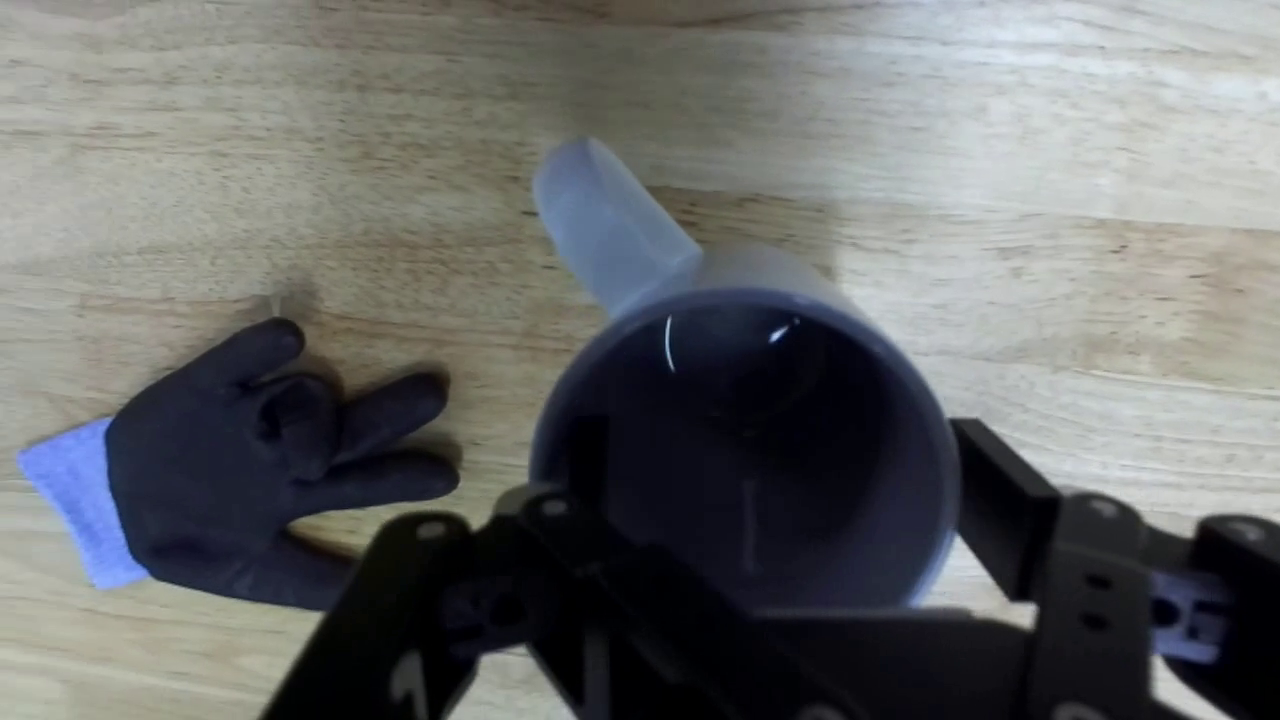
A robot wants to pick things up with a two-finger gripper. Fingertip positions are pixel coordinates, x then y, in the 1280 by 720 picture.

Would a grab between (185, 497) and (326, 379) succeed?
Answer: No

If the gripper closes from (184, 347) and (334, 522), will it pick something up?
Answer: Yes

